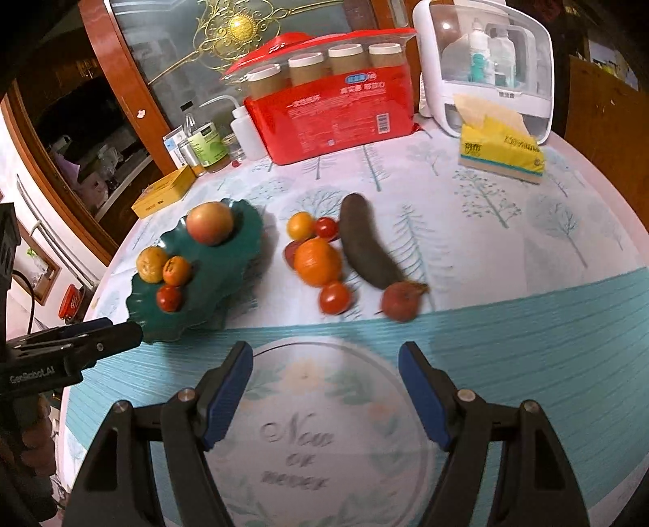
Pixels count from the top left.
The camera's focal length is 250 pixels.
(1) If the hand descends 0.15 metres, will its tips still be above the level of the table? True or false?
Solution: False.
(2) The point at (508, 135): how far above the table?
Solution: Approx. 0.061 metres.
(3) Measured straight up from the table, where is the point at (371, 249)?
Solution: Approx. 0.028 metres.
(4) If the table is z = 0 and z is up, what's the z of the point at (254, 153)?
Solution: Approx. 0.018 metres.
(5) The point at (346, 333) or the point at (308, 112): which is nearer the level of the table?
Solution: The point at (346, 333).
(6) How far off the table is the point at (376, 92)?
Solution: Approx. 0.103 metres.
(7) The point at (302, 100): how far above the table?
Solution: Approx. 0.119 metres.
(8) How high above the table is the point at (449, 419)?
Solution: Approx. 0.108 metres.
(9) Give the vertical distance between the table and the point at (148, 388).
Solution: Approx. 0.000 metres.
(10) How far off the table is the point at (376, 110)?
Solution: Approx. 0.068 metres.
